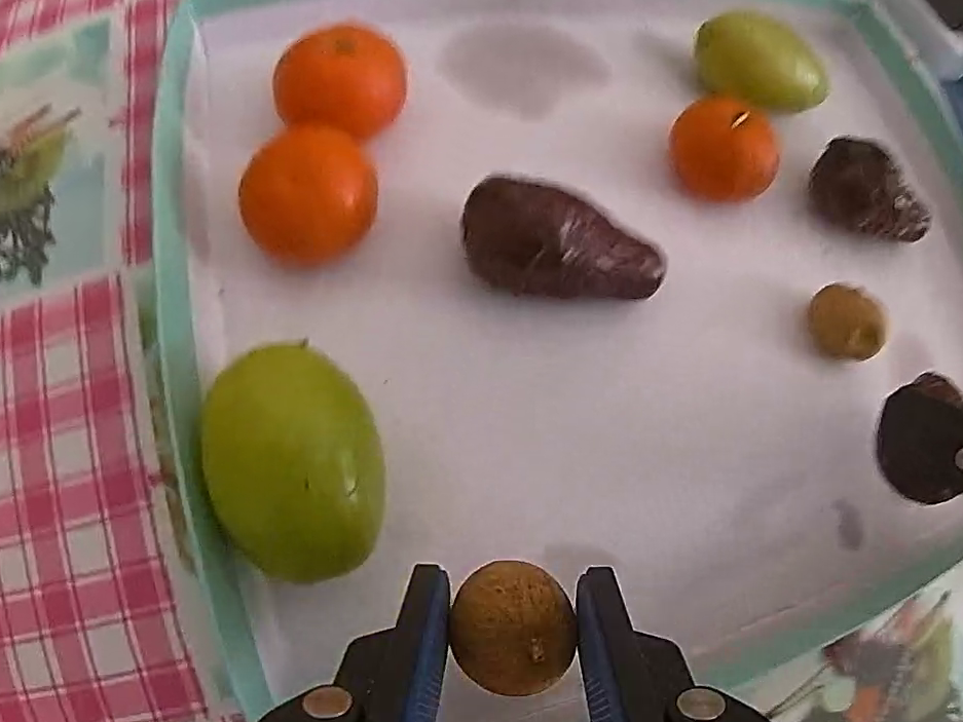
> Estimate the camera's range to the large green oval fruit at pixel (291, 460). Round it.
From where the picture was taken, the large green oval fruit at pixel (291, 460) is about 0.11 metres away.
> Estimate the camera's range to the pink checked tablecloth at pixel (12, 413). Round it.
From where the picture was taken, the pink checked tablecloth at pixel (12, 413) is about 0.13 metres away.
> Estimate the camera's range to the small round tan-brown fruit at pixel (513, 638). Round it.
From where the picture was taken, the small round tan-brown fruit at pixel (513, 638) is about 0.10 metres away.
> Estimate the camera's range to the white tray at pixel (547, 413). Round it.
From where the picture was taken, the white tray at pixel (547, 413) is about 0.15 metres away.
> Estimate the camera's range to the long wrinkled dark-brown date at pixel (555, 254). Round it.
From where the picture was taken, the long wrinkled dark-brown date at pixel (555, 254) is about 0.14 metres away.
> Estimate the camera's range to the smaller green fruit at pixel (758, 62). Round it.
From where the picture was taken, the smaller green fruit at pixel (758, 62) is about 0.17 metres away.
